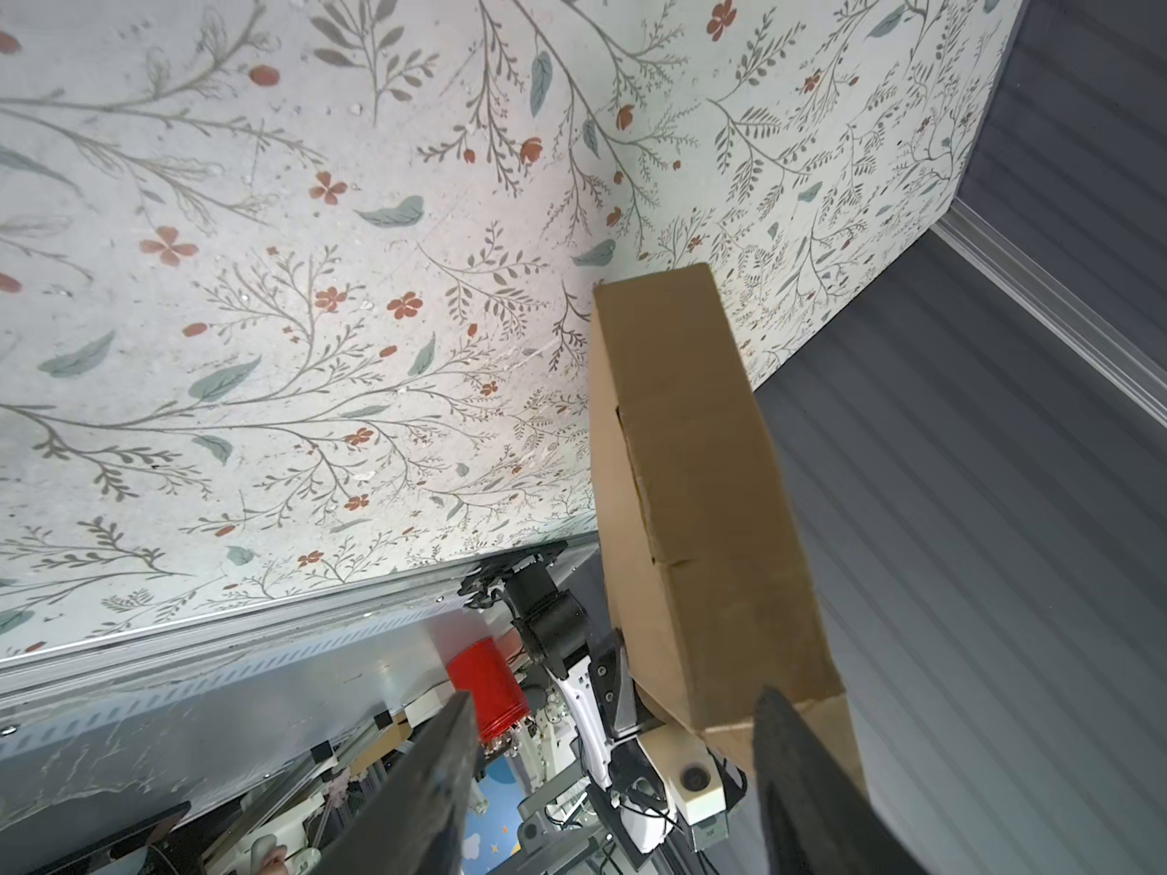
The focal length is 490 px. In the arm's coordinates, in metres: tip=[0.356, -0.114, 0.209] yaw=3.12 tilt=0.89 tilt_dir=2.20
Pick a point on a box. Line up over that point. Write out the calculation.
Box: at (701, 494)
Going straight down, the gripper lands at: (248, 141)
Offset right in the picture: about 0.065 m
Offset up in the picture: about -0.061 m
Picture right, in the arm's axes = (cos(yaw), sin(yaw)) = (cos(3.12), sin(3.12)) = (-1.000, 0.022)
Picture up, in the arm's axes = (-sin(yaw), cos(yaw)) = (-0.022, -1.000)
Move = offset right * picture right + offset up * picture up = 0.065 * (-1.000, 0.022) + (-0.061) * (-0.022, -1.000) = (-0.064, 0.062) m
New position = tip + move = (0.356, -0.114) + (-0.064, 0.062) = (0.292, -0.052) m
Distance to move = sqrt((-0.064)^2 + 0.062^2) = 0.089 m
Lined up already (within 0.02 m)? 0.089 >= 0.02, so no
